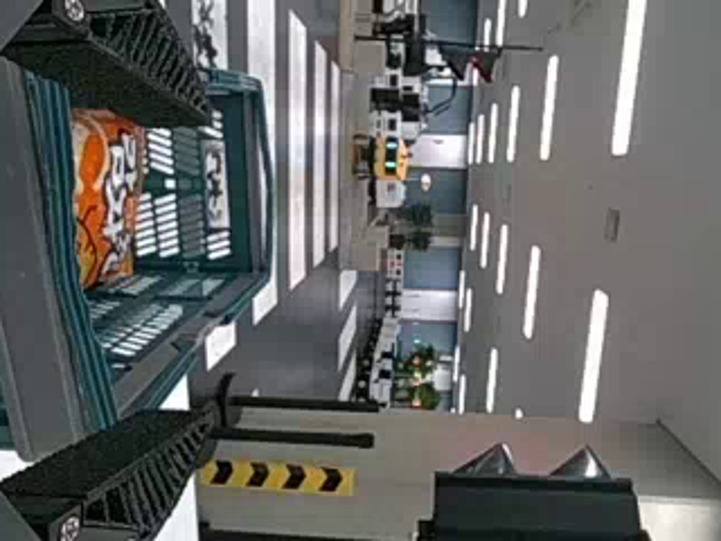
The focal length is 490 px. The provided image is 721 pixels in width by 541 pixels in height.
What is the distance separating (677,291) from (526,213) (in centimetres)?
428.2

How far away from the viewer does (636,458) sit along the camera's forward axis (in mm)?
2622

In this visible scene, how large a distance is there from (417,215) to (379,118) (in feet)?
9.432

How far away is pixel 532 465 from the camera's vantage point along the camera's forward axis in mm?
2578

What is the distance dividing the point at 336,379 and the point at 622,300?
436.2 centimetres

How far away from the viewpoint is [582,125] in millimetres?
4781

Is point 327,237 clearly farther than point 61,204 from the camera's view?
Yes

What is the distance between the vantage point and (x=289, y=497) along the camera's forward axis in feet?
8.348

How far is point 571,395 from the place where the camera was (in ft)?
15.331

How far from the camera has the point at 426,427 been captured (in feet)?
9.835

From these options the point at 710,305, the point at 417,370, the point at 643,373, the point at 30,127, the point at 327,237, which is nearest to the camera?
the point at 30,127

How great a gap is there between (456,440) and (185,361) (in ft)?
9.020

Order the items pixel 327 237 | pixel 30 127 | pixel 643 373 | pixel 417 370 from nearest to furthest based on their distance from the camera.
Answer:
1. pixel 30 127
2. pixel 643 373
3. pixel 327 237
4. pixel 417 370

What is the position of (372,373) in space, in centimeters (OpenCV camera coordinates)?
(26.5, 203.7, 972.2)

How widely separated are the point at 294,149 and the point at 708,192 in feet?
9.725

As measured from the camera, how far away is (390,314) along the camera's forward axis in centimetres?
1114.1

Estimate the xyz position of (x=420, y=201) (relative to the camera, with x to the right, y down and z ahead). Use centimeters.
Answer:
(137.3, -156.0, 1103.2)

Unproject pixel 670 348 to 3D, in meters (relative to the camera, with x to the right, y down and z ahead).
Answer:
(1.953, 0.492, 2.934)

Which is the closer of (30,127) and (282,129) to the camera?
(30,127)

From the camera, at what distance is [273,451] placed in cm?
265.7

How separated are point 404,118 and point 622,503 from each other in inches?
333.29

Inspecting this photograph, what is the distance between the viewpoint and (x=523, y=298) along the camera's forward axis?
22.476 ft
